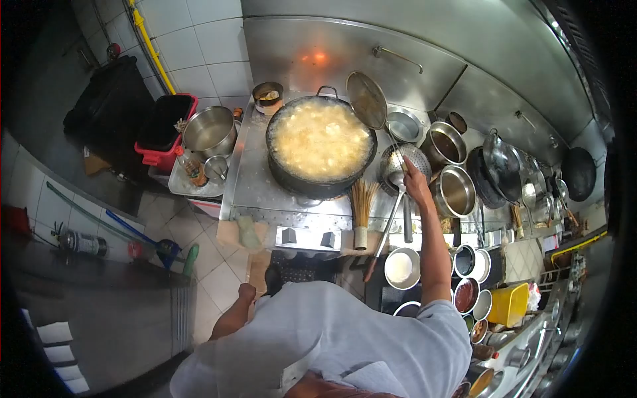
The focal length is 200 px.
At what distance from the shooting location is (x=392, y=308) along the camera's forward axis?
0.698 m

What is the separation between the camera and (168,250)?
127.0 cm

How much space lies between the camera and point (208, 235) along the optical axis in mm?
1404

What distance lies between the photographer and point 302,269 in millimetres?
1378

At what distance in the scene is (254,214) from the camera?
32.68 inches

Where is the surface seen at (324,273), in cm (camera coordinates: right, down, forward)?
(10.4, 60.4, 137.0)

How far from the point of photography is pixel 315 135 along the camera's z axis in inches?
30.28

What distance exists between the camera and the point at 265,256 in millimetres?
1389

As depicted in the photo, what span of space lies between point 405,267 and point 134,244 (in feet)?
5.734

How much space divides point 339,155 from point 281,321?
0.600m

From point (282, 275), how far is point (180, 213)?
0.999 meters

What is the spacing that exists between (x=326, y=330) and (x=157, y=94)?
1603mm

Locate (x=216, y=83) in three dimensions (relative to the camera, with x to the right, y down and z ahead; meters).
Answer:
(-0.608, -0.691, 1.103)

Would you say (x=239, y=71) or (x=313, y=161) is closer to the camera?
(x=313, y=161)

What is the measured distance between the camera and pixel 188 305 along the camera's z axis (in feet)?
3.494

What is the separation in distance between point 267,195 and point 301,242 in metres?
0.246

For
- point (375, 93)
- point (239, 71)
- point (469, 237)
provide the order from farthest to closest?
point (239, 71)
point (469, 237)
point (375, 93)

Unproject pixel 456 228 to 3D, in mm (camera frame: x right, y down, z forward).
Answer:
(713, 195, 793)

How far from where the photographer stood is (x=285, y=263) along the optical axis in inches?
54.59

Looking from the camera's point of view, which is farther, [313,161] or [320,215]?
[320,215]

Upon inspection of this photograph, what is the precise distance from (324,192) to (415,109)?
834mm

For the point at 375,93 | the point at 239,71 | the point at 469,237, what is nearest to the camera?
the point at 375,93
